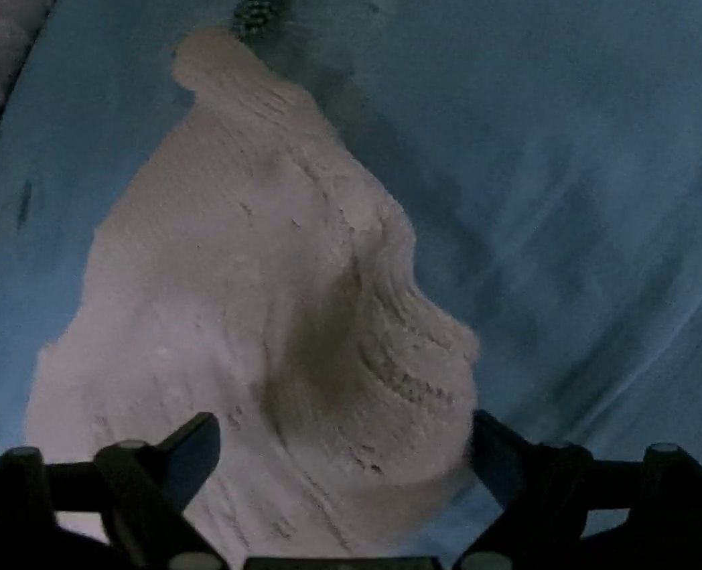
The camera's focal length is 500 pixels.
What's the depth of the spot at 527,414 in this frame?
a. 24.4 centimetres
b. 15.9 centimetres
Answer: b
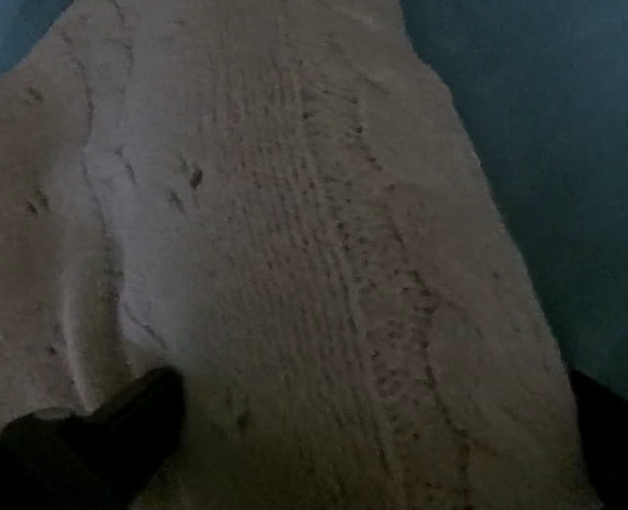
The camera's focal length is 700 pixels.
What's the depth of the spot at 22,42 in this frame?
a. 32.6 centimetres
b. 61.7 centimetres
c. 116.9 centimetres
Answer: a
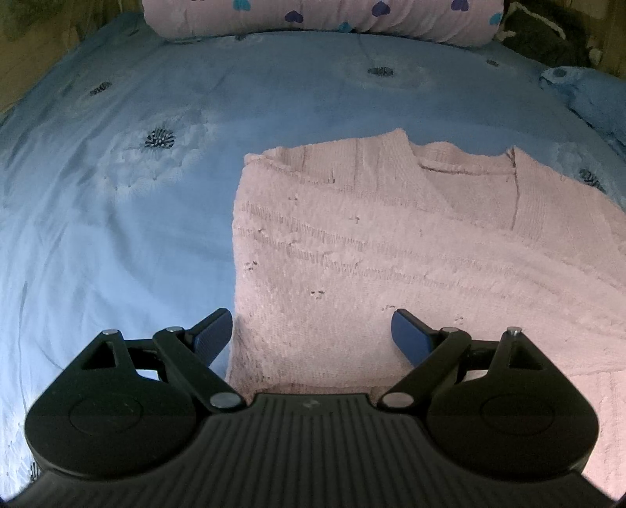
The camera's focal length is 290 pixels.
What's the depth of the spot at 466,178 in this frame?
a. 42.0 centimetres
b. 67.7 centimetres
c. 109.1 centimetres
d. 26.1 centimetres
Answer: d
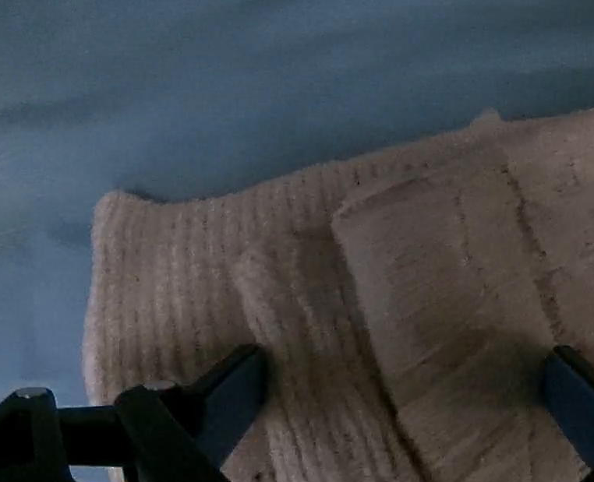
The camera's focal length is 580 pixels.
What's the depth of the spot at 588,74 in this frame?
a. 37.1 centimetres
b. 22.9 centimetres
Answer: b
